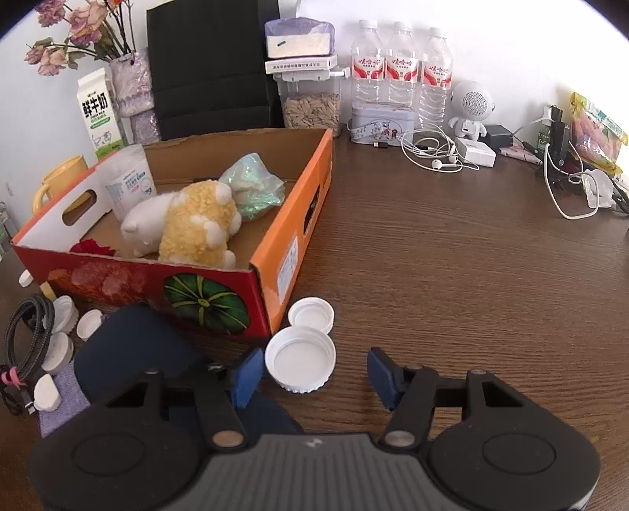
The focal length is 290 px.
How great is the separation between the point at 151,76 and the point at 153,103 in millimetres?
62

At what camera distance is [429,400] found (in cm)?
7.2

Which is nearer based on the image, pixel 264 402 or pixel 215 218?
pixel 264 402

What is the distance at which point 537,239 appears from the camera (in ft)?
0.865

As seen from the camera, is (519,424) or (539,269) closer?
(519,424)

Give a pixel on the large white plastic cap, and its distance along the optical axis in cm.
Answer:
[300, 363], 16.8 cm

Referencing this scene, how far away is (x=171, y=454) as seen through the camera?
0.047 m

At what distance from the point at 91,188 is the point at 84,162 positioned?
5.90 inches

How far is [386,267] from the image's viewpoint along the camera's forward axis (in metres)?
0.238

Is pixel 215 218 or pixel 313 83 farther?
pixel 313 83

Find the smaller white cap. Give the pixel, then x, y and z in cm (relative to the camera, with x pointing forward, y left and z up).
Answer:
(311,314), at (19.8, 0.3, -2.1)

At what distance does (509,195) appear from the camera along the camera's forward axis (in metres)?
0.332

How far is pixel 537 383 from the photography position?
155mm

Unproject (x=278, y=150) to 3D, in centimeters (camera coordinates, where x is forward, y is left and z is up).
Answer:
(31.4, 4.4, 15.6)

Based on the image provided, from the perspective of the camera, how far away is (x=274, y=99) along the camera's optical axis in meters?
0.440

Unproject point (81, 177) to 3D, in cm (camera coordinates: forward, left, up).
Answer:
(28.4, 32.2, 14.7)

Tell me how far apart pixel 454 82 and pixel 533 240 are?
36.8 cm

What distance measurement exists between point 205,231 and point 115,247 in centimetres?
16.9

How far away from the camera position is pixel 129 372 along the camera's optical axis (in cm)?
12.7
